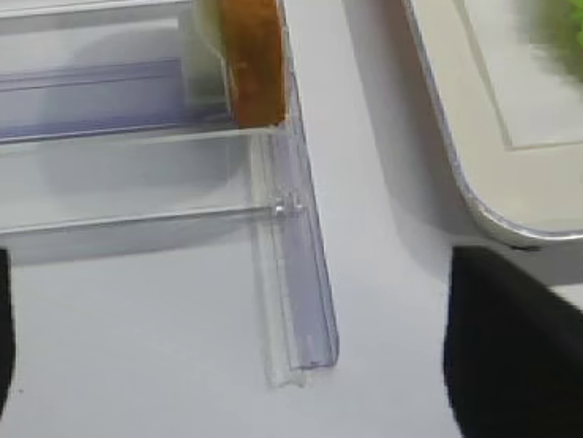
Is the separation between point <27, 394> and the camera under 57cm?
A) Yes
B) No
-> A) Yes
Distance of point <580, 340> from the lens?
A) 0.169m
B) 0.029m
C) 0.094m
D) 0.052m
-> C) 0.094m
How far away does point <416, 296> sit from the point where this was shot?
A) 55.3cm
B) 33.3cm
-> B) 33.3cm
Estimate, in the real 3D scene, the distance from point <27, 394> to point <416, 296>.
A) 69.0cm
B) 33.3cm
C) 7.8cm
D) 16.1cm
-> D) 16.1cm
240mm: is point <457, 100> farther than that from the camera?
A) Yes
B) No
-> A) Yes
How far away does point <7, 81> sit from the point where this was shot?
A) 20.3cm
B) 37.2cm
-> B) 37.2cm
